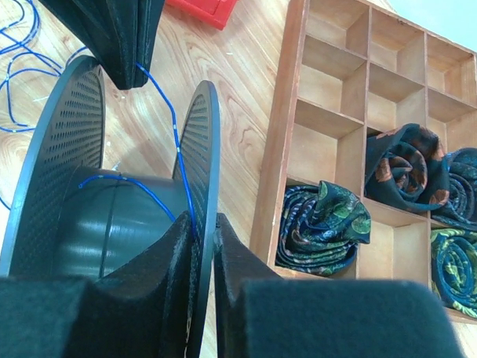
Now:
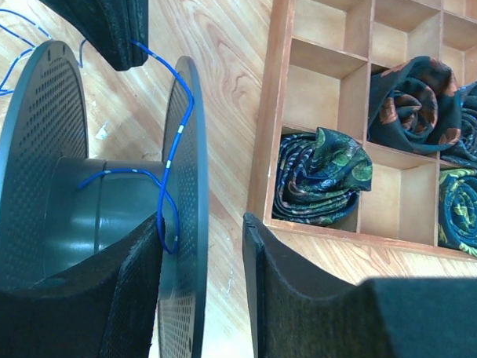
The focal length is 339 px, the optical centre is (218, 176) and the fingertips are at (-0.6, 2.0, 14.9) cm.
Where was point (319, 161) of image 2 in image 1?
[321, 212]
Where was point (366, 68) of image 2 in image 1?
[362, 131]
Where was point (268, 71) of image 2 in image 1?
[273, 126]
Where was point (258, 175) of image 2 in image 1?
[261, 223]
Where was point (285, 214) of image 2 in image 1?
[287, 262]
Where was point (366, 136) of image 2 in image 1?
[363, 192]
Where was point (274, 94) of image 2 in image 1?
[279, 147]
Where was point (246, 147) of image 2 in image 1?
[250, 195]
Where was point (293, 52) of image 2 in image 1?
[297, 111]
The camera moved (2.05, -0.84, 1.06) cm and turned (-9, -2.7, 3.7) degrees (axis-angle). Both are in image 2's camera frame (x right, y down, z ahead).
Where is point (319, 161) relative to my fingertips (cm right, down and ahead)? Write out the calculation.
Match in image 1: (321, 212)
Lens distortion: small
Without the rotation = (321, 212) rotated by (9, 2.7, -3.7) degrees = (339, 151)
Shift in x = 339 - 319 = 20 px
Pixels from centre = 339 - 218 = 121 px
Depth = (focal length * move right - pixels from centre * move ahead) / shift = (339 * 2.05 - 121 * 1.06) / 20 = (694.95 - 128.26) / 20 = 566.69 / 20 = 28.3 cm
Right of the camera = (x - centre x) * depth / focal length = (319 - 218) * 28.3 / 339 = 8.4 cm
Down from the camera = (y - centre y) * depth / focal length = (161 - 176) * 28.3 / 339 = -1.3 cm
Offset = (right, down, depth) - fingertips = (8.4, -1.3, 28.3) - (-0.6, 2.0, 14.9) = (9.0, -3.3, 13.4) cm
Is that point where the fingertips would close? no
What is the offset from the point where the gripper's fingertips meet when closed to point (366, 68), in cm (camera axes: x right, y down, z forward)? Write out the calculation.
Match in image 1: (362, 131)
Lens distortion: small
Without the rotation = (362, 131) rotated by (9, 2.7, -3.7) degrees = (382, 63)
Shift in x = 382 - 366 = 16 px
Pixels from centre = 382 - 218 = 164 px
Depth = (focal length * move right - pixels from centre * move ahead) / shift = (339 * 2.05 - 164 * 1.06) / 16 = (694.95 - 173.84) / 16 = 521.11 / 16 = 32.6 cm
Right of the camera ~ 14.4 cm
Down from the camera ~ -10.5 cm
Offset = (right, down, depth) - fingertips = (14.4, -10.5, 32.6) - (-0.6, 2.0, 14.9) = (15.0, -12.5, 17.7) cm
Is that point where the fingertips would close? no
